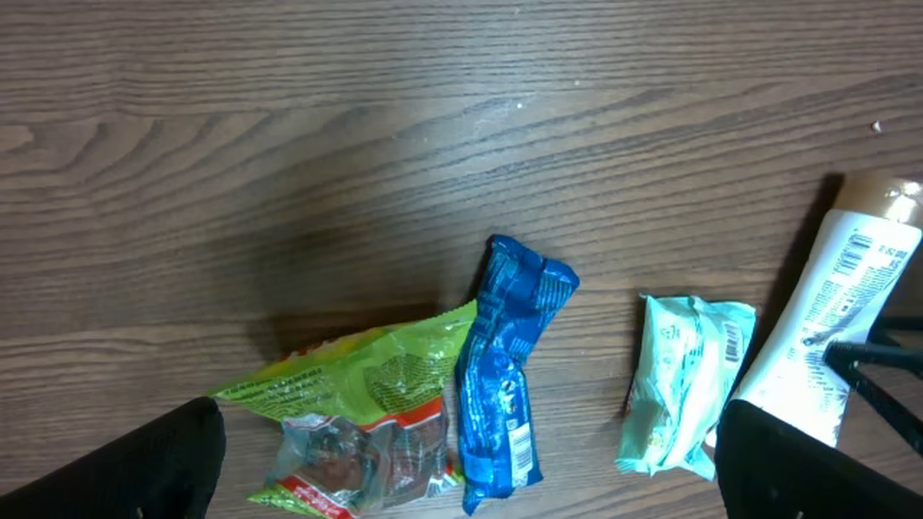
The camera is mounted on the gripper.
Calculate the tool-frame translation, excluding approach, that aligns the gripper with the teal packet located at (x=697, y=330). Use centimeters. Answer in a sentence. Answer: It's 14.7 cm right and 9.6 cm down.
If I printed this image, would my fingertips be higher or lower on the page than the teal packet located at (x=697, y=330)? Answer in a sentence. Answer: In the image, the fingertips appear lower than the teal packet located at (x=697, y=330).
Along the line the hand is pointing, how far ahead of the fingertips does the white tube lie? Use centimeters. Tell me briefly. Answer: Around 19.0 cm to go.
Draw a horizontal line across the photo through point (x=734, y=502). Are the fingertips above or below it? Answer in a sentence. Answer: In the photo, the fingertips are above point (x=734, y=502).
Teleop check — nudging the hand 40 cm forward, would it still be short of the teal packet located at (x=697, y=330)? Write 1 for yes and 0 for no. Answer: 0
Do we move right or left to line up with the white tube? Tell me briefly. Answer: Right, judging by the image.
